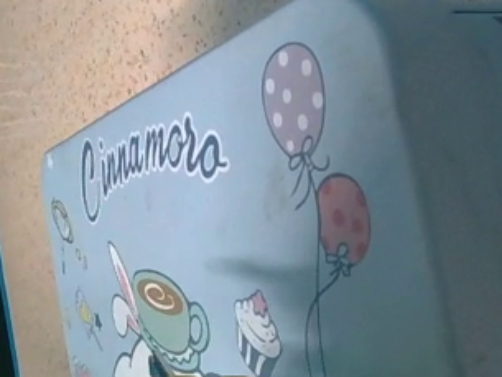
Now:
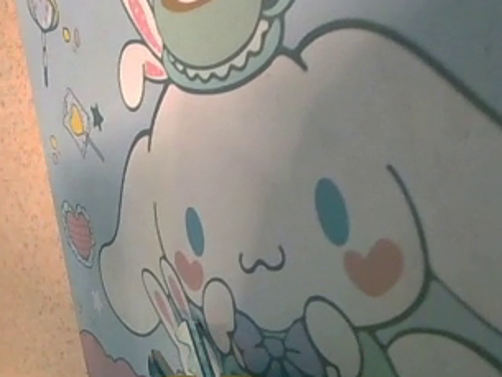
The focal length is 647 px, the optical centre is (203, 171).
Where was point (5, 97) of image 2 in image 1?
[36, 106]
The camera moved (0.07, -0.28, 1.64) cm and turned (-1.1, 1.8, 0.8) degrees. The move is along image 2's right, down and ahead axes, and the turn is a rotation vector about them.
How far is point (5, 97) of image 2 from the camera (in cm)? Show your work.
Match in image 1: (36, 106)
Lens distortion: small
Corrected for the turn = (36, 106) rotated by (1.1, -1.8, -0.8) degrees = (13, 95)
Shift in x = 13 − 5 = 8 px, too small to triangulate
Estimated depth ≈ 47.5 cm
